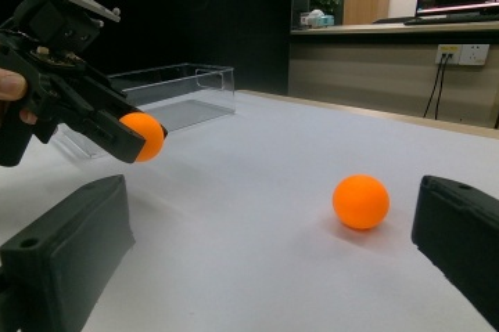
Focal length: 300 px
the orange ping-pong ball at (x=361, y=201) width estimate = 37 mm
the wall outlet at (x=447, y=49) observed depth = 1214 mm
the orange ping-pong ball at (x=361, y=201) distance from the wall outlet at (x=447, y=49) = 1352 mm
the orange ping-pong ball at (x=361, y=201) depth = 207 mm
